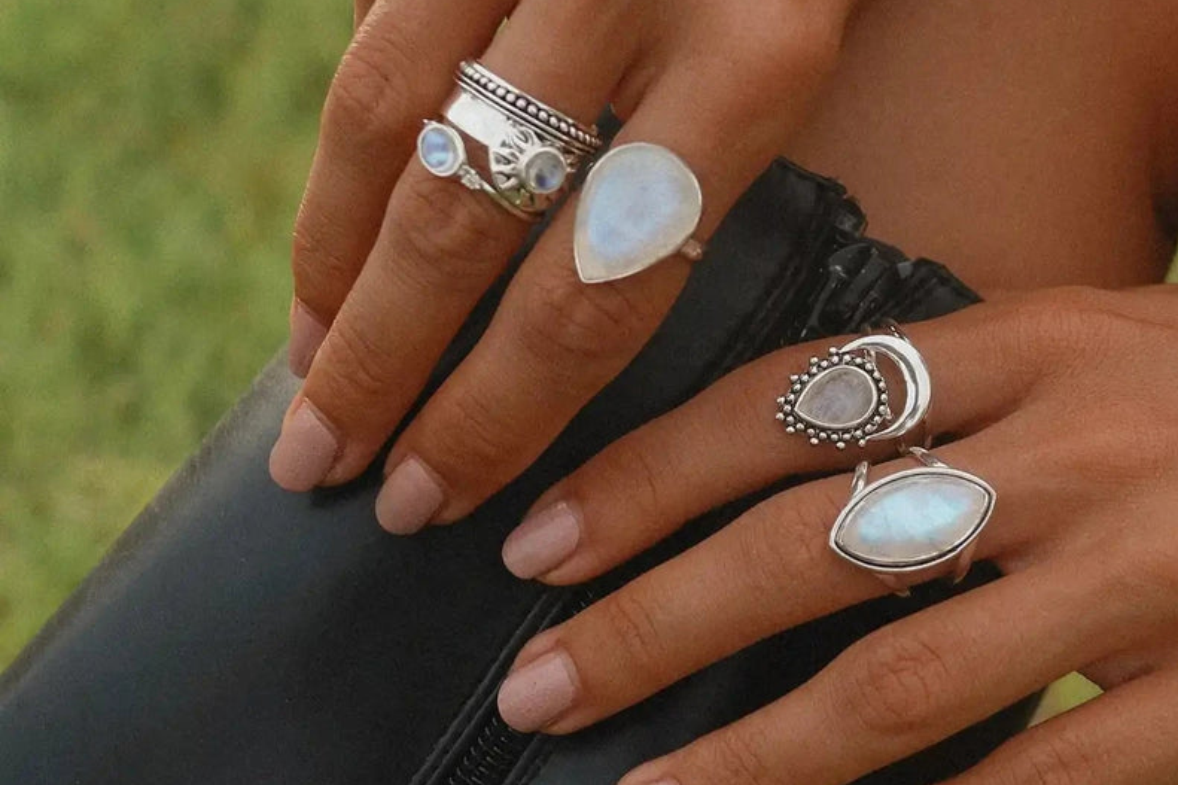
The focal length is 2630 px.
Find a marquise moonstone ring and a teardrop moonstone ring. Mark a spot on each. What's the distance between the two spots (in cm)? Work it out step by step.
Marquise moonstone ring: pixel (913, 522), depth ≈ 36.6 cm
Teardrop moonstone ring: pixel (635, 213), depth ≈ 35.7 cm
Gap across the image ≈ 5.7 cm
Depth gap = 36.6 − 35.7 = 0.9 cm
Distance = √(gap across the image² + depth gap²) = √(5.7² + 0.9²) = 5.8 cm
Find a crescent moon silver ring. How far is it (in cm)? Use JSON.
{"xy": [861, 395], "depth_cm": 37.3}
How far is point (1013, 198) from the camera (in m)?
0.406
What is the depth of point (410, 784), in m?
0.380
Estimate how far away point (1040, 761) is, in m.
0.374
